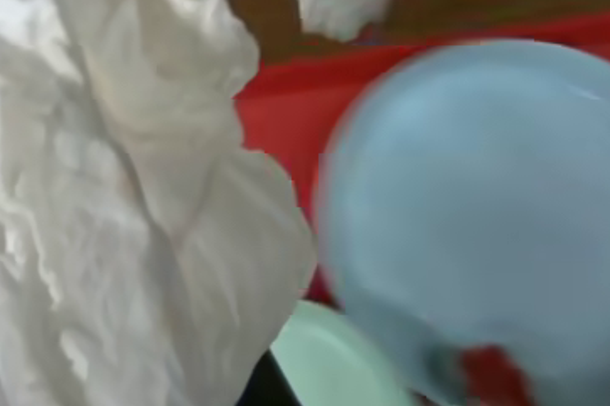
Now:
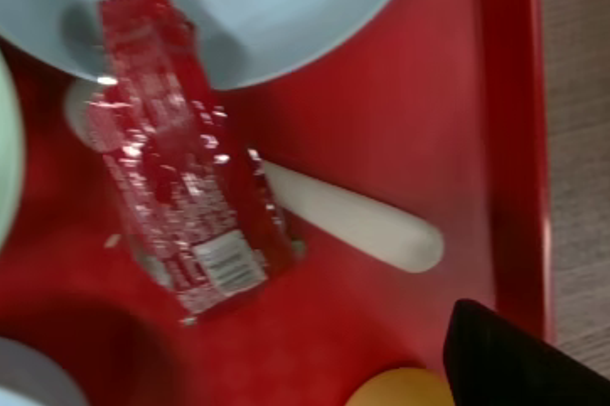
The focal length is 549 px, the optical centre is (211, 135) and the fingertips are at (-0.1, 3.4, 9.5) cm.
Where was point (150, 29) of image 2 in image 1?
[497, 378]
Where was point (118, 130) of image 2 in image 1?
out of view
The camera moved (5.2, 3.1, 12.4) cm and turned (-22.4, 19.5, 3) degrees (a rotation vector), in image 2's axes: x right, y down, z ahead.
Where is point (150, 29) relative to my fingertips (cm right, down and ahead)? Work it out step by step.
Match in image 1: (497, 378)
Lens distortion: small
Corrected for the turn = (497, 378) rotated by (22.4, -19.5, -3) degrees = (279, 128)
Parallax in x = 279 - 150 = 129 px
Pixels from centre = 279 - 211 = 68 px
Depth = (focal length * move right - pixels from centre * move ahead) / parallax = (549 * 5.2 - 68 * 12.4) / 129 = (2854.8 - 843.2) / 129 = 2011.6 / 129 = 15.6 cm
Right of the camera = (x - centre x) * depth / focal length = (150 - 211) * 15.6 / 549 = -1.7 cm
Down from the camera = (y - centre y) * depth / focal length = (29 - 135) * 15.6 / 549 = -3.0 cm
Offset = (right, down, depth) - fingertips = (-1.7, -3.0, 15.6) - (-0.1, 3.4, 9.5) = (-1.6, -6.4, 6.1) cm
If I closed now, would that point be between the fingertips? no
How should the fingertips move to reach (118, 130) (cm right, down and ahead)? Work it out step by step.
Match in image 1: out of view, so can't triangulate
Depth ≈ 16.7 cm
Right of the camera = (x - centre x) * depth / focal length = (118 - 211) * 16.7 / 549 = -2.8 cm
Down from the camera = (y - centre y) * depth / focal length = (130 - 135) * 16.7 / 549 = -0.2 cm
Offset = (right, down, depth) - fingertips = (-2.8, -0.2, 16.7) - (-0.1, 3.4, 9.5) = (-2.7, -3.6, 7.2) cm
If I closed now, would that point be between the fingertips? no
